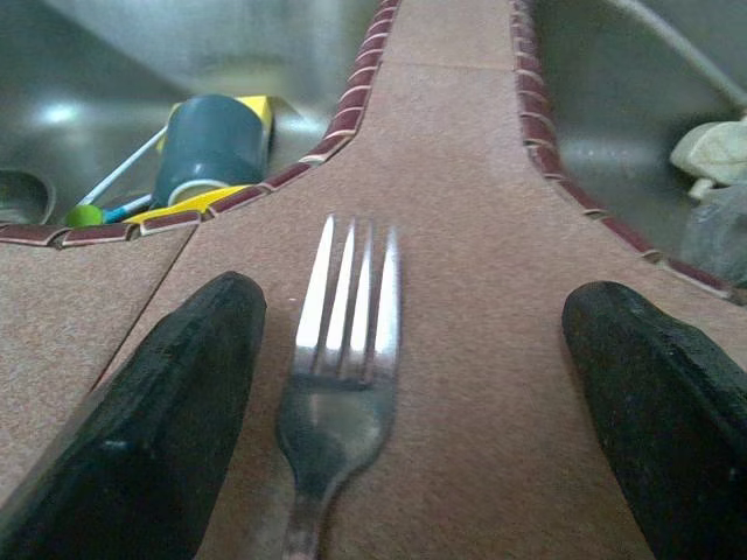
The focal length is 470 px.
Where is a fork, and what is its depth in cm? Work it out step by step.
Position in the image: (335, 417)
Edges: (287, 382), (393, 406)
Span in the image = sqrt((393 - 287)^2 + (406 - 382)^2) = 109 px
Actual span ≈ 2.3 cm
Depth = focal length * actual span / span in the image = 470 * 2.3 / 109 = 9.9 cm
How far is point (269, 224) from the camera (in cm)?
13.8
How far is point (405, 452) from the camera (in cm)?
9.2
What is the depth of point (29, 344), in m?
0.110
